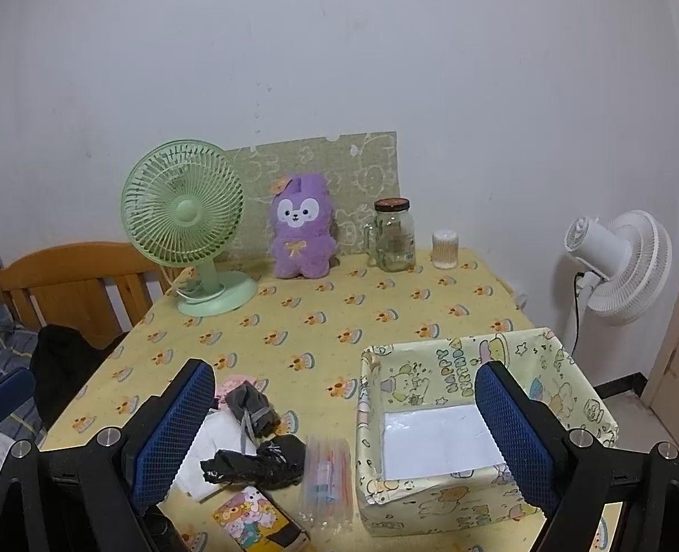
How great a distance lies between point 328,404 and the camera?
40.0 cm

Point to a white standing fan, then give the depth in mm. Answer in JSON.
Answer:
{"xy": [619, 264], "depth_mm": 613}

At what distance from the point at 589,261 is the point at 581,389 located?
22.47 inches

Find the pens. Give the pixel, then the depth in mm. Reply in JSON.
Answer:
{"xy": [327, 482], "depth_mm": 276}

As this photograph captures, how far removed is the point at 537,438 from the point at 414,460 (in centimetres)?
26.4

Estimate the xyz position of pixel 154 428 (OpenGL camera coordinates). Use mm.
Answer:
(-48, -40, -75)

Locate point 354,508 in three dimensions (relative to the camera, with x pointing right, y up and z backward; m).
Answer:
(0.013, -0.210, -0.266)

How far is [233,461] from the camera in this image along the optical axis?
0.264 metres

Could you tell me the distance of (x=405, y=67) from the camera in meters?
0.658

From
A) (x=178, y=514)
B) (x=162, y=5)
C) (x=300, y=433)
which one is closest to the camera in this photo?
(x=178, y=514)

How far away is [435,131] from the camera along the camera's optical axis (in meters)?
0.716

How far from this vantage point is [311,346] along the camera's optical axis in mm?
512

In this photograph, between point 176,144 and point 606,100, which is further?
point 606,100

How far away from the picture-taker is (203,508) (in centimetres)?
26.7

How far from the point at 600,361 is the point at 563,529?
4.335 feet

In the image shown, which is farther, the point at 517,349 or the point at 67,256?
the point at 67,256

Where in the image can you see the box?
(483,431)

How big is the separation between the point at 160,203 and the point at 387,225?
1.406 feet

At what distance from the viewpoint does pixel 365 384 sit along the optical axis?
283 mm

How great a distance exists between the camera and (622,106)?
63.4 cm
